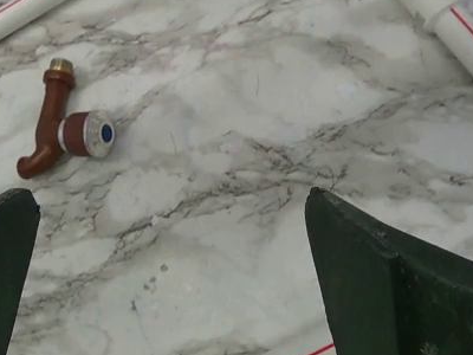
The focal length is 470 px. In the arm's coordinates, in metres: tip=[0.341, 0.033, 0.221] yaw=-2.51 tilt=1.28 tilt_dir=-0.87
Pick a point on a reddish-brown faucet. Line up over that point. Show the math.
Reddish-brown faucet: at (82, 133)
Spot straight below the gripper: (254, 274)
Gap right in the picture ≈ -0.120 m
Gap up in the picture ≈ 0.107 m
Picture right, in the arm's axes = (cos(yaw), sin(yaw)) = (cos(-2.51), sin(-2.51)) = (-0.807, -0.590)
Picture up, in the arm's axes = (-sin(yaw), cos(yaw)) = (0.590, -0.807)
Move = gap right × picture right + gap up × picture up = -0.120 × (-0.807, -0.590) + 0.107 × (0.590, -0.807) = (0.160, -0.016) m
Goal = tip + move = (0.341, 0.033) + (0.160, -0.016) = (0.501, 0.017) m
Distance to move = √(0.160² + (-0.016)²) = 0.161 m
Lined up to begin with (within 0.02 m)? 0.161 ≥ 0.02, so no
